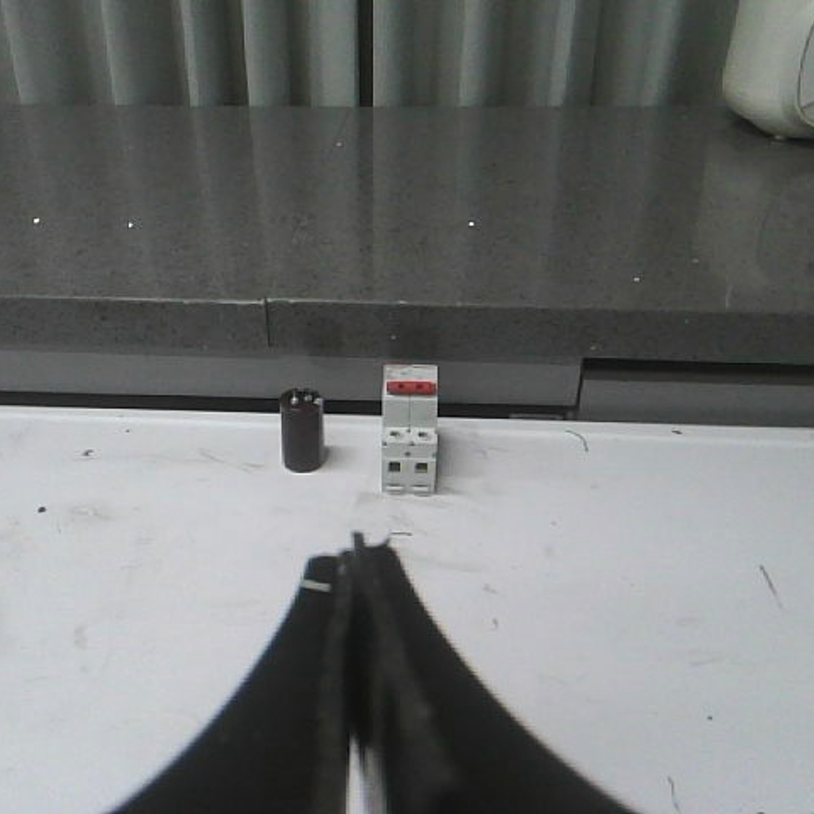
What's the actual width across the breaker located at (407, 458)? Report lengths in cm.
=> 3.5
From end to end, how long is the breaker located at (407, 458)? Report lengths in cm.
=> 8.3
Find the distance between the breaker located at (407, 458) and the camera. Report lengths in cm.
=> 53.2
